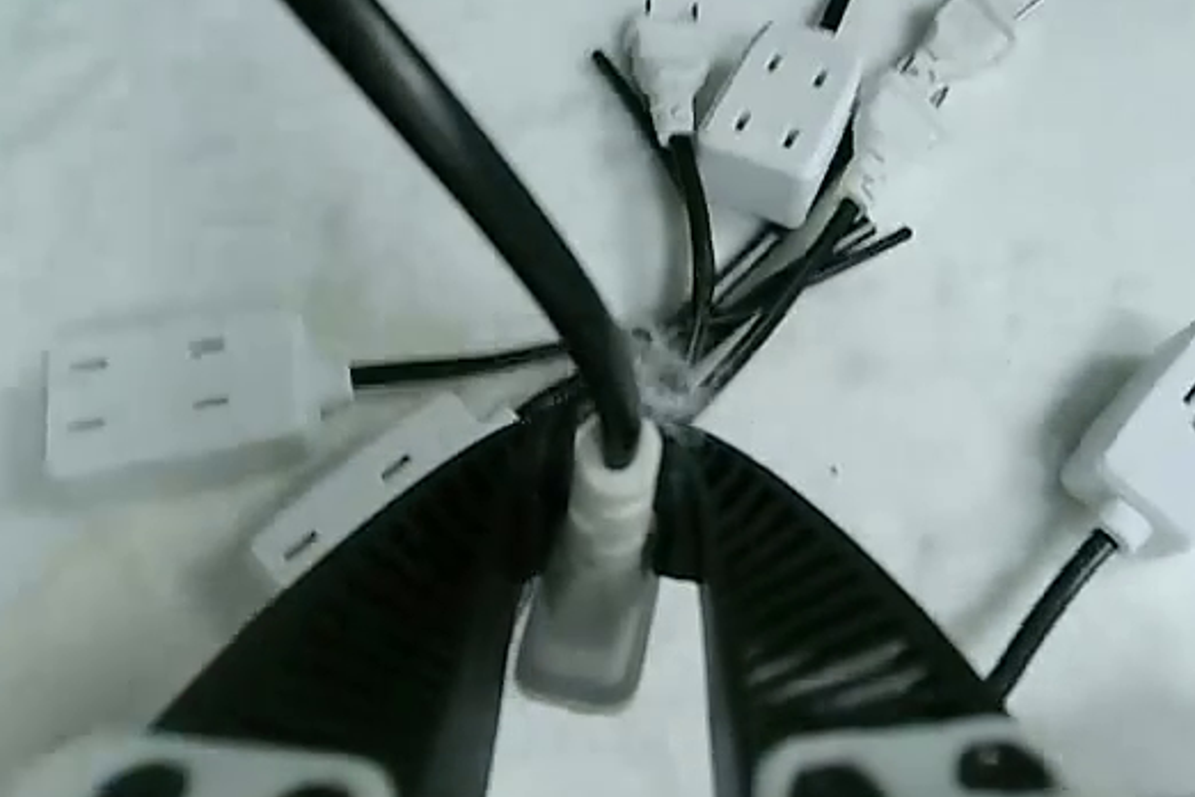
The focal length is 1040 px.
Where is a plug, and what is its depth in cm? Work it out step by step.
Position in the image: (587, 626)
Edge pixels: (553, 550), (651, 571)
Apparent size = sqrt((651 - 553)**2 + (571 - 550)**2) = 100 px
Real size ~ 1.2 cm
Distance from the camera = focal length * real size / apparent size = 1040 * 1.2 / 100 = 12.5 cm
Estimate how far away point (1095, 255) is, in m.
0.26
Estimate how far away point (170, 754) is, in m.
0.07
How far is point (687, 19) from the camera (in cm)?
28.8
